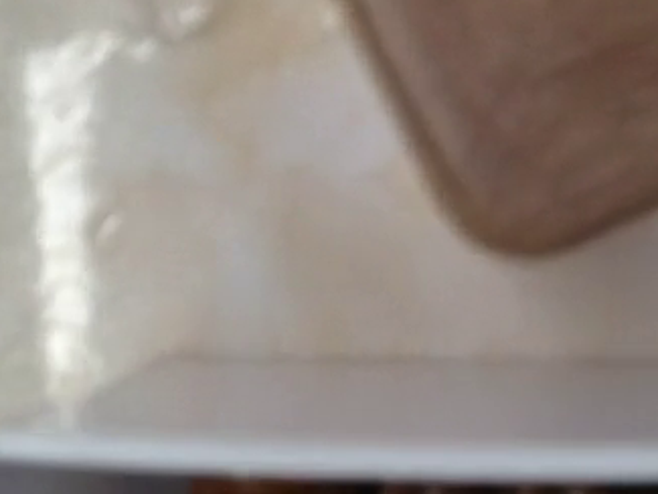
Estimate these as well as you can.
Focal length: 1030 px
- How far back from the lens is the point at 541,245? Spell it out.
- seven centimetres
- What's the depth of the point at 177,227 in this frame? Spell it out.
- ten centimetres
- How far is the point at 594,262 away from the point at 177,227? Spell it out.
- four centimetres
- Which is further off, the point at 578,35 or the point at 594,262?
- the point at 594,262
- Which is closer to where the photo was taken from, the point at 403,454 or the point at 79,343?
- the point at 403,454
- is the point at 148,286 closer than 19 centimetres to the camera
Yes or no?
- yes
